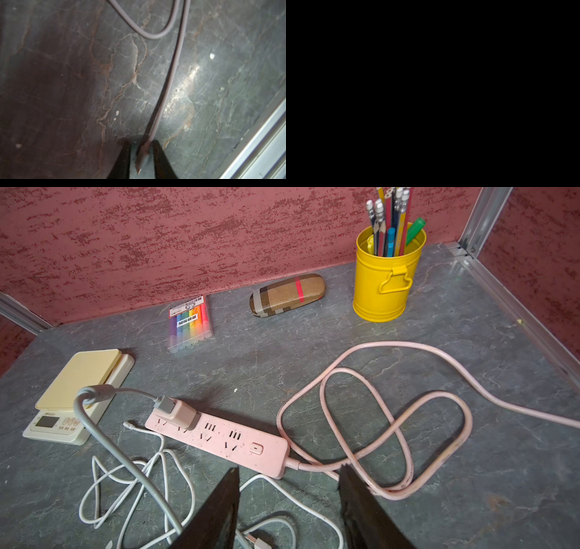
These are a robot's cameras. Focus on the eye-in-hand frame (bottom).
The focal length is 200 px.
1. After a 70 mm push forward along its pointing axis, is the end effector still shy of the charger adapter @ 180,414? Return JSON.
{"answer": true}
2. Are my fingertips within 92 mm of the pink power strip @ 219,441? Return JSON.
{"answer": false}
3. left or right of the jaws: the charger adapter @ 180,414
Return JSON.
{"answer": "left"}
